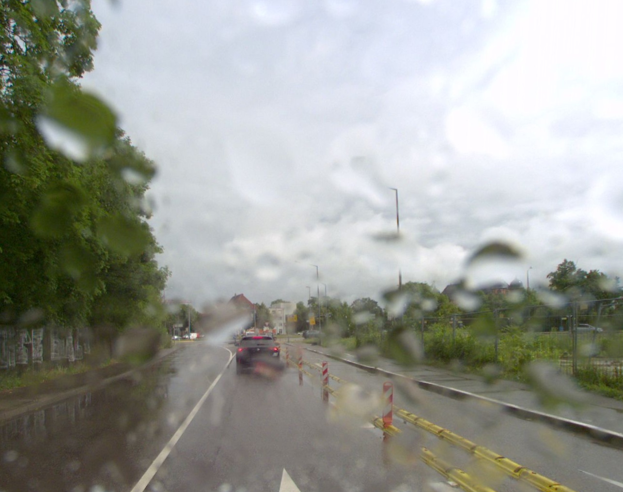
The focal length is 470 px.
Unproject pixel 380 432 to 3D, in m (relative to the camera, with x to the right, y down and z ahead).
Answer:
(1.07, 2.94, 7.36)

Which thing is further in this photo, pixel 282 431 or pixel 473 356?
pixel 473 356

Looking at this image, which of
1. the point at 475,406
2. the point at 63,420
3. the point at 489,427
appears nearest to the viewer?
the point at 489,427

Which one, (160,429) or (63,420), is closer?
(160,429)

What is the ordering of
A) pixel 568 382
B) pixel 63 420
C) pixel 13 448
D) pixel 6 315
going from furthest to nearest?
1. pixel 63 420
2. pixel 6 315
3. pixel 13 448
4. pixel 568 382

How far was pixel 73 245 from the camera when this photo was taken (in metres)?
10.6

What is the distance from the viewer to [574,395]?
10663 mm

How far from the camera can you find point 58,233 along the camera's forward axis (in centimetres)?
1037

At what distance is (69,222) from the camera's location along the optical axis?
9645 mm

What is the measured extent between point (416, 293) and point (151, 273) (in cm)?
2646

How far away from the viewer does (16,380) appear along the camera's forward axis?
12898 mm

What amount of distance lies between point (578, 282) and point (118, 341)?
63572 millimetres

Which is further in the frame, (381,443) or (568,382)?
(568,382)

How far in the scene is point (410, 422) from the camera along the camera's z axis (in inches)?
308

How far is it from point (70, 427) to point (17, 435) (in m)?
4.68

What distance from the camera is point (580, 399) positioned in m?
10.3

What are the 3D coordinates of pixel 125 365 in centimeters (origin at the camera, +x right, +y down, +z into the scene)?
(-1060, 657, 2467)

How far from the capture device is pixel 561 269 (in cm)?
7202

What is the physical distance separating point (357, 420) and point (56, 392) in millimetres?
8917

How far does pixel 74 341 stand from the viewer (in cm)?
1913

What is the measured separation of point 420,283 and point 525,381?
28.3m

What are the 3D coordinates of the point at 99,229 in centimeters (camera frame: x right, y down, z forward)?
(-630, -51, 1331)

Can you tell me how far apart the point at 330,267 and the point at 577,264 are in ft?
130
